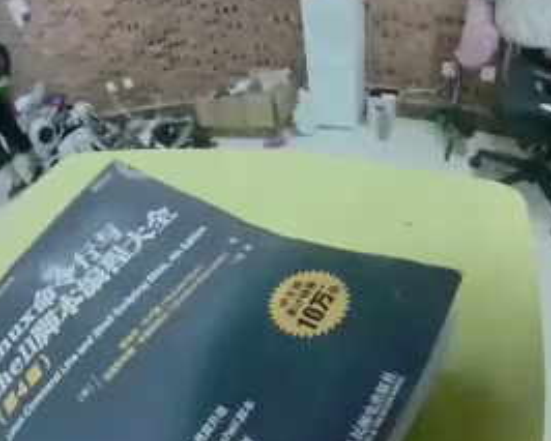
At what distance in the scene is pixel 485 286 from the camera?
0.573 feet

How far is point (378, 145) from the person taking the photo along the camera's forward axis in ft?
6.80

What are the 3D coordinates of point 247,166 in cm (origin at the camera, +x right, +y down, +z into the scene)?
(-2.8, -5.5, 32.7)

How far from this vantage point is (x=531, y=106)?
116.0cm

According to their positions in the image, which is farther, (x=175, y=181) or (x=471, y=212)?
(x=175, y=181)

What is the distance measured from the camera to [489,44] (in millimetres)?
1411

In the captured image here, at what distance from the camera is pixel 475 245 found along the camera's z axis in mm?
202

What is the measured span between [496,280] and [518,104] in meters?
1.48

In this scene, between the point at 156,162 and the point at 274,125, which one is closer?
the point at 156,162

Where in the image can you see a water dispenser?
(332, 42)

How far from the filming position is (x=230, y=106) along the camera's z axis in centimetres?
233.0

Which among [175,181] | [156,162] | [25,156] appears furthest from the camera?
[25,156]

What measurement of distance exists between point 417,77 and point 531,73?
3.290 feet

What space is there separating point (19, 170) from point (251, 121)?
261.7 centimetres

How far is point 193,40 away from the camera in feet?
8.52

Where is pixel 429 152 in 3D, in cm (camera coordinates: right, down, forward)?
(97.4, -47.5, 194.1)

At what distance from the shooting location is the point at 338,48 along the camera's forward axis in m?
1.98

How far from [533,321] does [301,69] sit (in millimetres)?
2626
